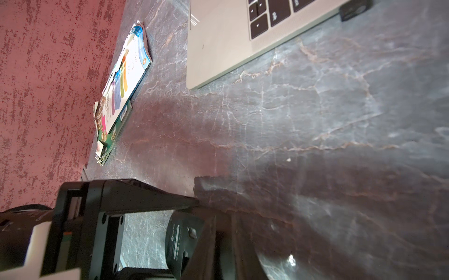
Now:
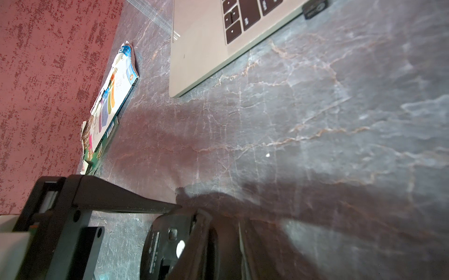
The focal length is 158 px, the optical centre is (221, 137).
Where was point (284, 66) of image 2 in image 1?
[313, 70]
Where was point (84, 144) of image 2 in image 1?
[98, 124]
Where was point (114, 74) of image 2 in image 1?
[125, 56]
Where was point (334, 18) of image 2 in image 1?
[374, 24]
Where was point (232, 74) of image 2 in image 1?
[254, 71]
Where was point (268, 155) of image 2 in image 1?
[289, 159]
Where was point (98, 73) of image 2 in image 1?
[107, 51]
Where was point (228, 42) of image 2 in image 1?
[252, 37]
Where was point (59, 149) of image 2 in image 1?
[73, 127]
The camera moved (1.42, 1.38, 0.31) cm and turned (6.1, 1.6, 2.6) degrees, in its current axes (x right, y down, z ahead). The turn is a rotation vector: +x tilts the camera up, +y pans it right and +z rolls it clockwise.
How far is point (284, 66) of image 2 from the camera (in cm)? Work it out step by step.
Match in image 1: (313, 70)
Lens distortion: small, but non-square pixels can throw off triangulation
Depth ≈ 11.7 cm
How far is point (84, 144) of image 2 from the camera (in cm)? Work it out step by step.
Match in image 1: (98, 124)
Lens distortion: small
Corrected for the turn = (98, 124) rotated by (-6.1, -1.6, -2.6) degrees = (91, 147)
Parallax in x = 91 - 84 = 7 px, too small to triangulate
Depth ≈ 45.9 cm
